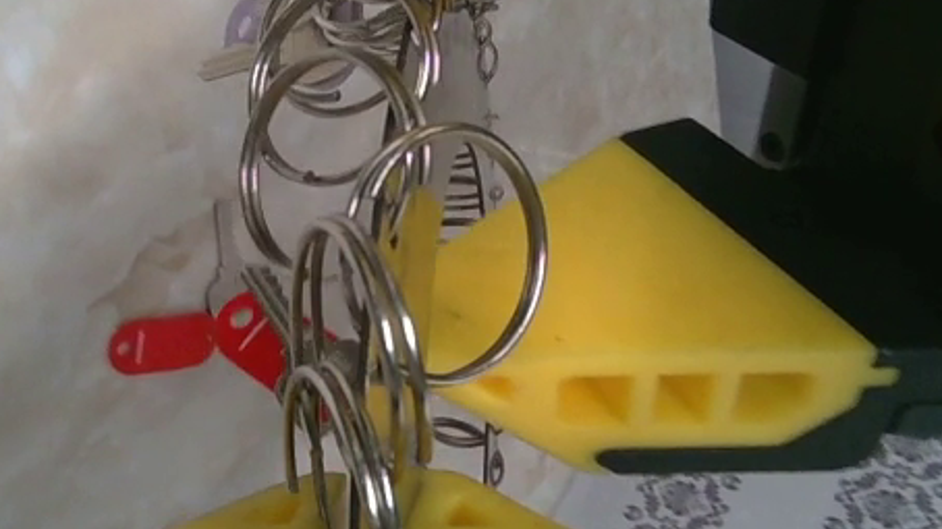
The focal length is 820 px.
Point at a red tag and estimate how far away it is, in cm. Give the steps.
Location: (154, 345)
Opposite edges: (158, 318), (164, 370)
Span in pixels = sqrt((164 - 158)^2 + (370 - 318)^2) = 52 px
Real span ≈ 2.1 cm
Distance from the camera = focal length * real span / span in pixels = 820 * 2.1 / 52 = 33.1 cm
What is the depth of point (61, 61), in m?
0.267
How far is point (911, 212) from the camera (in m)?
0.115
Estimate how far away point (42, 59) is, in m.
0.262
